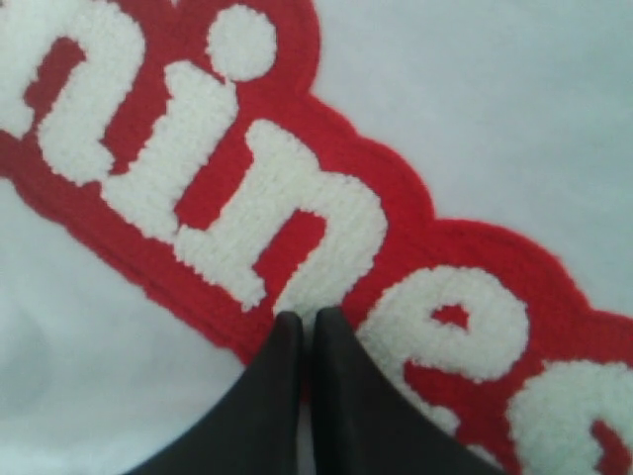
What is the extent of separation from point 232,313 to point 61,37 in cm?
8.3

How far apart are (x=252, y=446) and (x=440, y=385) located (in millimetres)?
64

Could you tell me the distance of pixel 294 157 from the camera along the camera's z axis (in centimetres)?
11.8

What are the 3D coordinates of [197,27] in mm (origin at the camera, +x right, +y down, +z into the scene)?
(-29, -47, 121)

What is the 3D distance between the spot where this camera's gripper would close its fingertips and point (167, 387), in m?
0.039

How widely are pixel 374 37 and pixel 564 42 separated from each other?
0.138 feet

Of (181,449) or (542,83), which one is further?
(542,83)

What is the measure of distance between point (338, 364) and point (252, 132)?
6.0 cm

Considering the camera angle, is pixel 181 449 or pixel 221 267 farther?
pixel 221 267

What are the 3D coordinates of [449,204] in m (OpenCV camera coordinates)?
(0.031, -0.003, 0.114)

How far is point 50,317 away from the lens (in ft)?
0.422

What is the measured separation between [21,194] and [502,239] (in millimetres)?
122

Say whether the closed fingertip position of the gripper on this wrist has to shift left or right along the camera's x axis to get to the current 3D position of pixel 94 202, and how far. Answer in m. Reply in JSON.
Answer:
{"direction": "left", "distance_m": 0.056}

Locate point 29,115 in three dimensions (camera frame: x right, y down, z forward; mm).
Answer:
(-74, -26, 128)

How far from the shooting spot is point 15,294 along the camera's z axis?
0.129 meters

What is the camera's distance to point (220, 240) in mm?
121

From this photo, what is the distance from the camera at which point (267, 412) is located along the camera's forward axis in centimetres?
7.4

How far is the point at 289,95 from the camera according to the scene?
0.389 ft

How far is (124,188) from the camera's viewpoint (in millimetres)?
125

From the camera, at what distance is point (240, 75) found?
0.395 feet

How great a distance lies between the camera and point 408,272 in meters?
0.115

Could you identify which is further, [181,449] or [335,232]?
[335,232]

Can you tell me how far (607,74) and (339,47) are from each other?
6.0 centimetres

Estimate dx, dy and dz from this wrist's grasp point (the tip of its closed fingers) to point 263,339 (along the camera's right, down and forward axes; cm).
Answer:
(-1.2, -0.1, 0.1)
